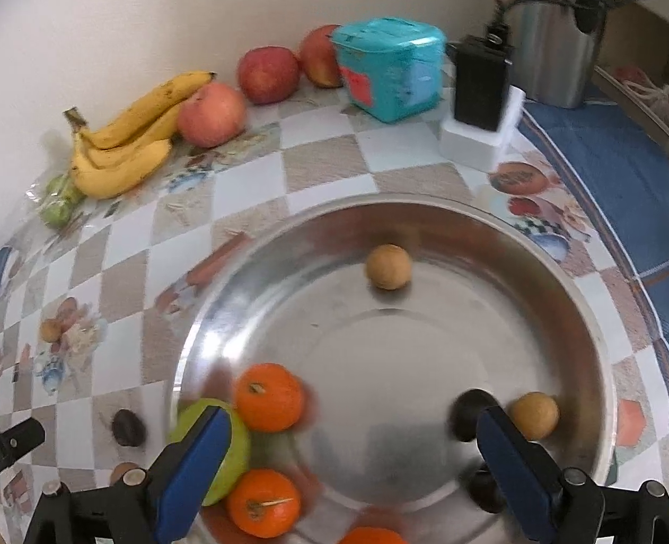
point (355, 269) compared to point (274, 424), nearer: point (274, 424)
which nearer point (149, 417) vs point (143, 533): point (143, 533)
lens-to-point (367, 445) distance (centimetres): 15.1
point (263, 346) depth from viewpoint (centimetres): 18.8
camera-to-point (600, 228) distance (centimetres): 18.3
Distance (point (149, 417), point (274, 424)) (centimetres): 11.0
